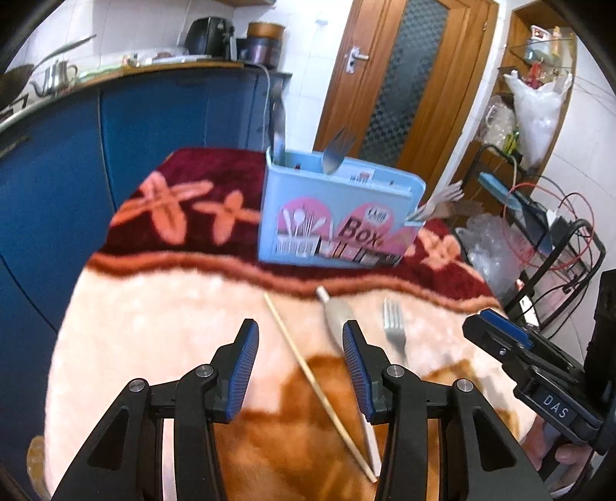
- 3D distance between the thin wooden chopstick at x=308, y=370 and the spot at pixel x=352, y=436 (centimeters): 6.6
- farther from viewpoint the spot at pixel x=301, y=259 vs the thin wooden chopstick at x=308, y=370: spot at pixel x=301, y=259
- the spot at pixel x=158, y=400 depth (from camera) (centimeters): 6.1
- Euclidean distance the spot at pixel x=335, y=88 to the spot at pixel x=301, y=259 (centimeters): 133.0
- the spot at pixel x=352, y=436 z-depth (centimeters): 14.4
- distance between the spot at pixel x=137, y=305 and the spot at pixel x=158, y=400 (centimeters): 15.5
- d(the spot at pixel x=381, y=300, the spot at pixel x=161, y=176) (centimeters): 38.2
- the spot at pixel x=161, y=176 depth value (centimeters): 32.9
